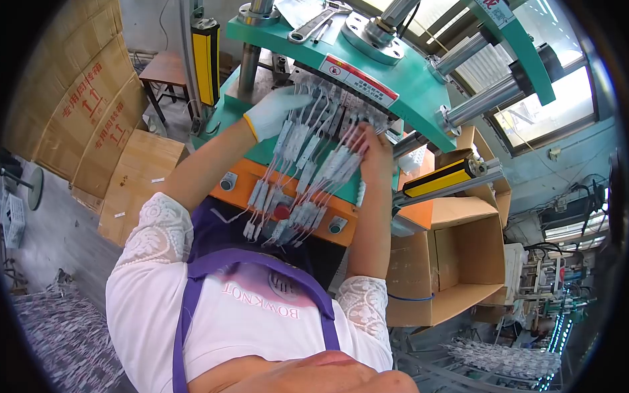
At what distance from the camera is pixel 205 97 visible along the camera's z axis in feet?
1.076

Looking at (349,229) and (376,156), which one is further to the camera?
(349,229)

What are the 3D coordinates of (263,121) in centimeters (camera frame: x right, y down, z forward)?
(-8.8, -12.9, 32.9)

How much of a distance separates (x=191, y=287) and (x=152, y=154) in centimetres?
85.9

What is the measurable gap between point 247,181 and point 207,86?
239 millimetres

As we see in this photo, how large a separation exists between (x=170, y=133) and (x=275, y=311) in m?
1.403

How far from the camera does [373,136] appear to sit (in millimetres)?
387

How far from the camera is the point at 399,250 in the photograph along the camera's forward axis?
2.448 ft

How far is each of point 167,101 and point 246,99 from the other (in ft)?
3.855

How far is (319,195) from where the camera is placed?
48.9cm

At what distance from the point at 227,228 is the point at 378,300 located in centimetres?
47.0

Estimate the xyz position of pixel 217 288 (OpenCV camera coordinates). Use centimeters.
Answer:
(-11.8, 11.2, 21.3)

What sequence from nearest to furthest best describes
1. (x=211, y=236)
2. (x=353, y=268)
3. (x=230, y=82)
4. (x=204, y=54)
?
(x=204, y=54), (x=353, y=268), (x=230, y=82), (x=211, y=236)

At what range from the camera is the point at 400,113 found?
1.142ft

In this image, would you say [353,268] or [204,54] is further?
[353,268]

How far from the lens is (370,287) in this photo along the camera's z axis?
36.3 cm

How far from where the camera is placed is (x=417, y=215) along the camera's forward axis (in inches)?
24.45

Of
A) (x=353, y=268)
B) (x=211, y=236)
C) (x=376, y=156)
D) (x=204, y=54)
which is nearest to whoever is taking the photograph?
(x=204, y=54)

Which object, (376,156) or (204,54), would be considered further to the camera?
(376,156)

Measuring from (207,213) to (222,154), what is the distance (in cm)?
31.1

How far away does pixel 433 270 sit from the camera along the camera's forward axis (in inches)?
42.83

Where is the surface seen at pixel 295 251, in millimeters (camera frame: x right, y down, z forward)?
(-62, 181, 663)

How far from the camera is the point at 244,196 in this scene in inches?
19.03
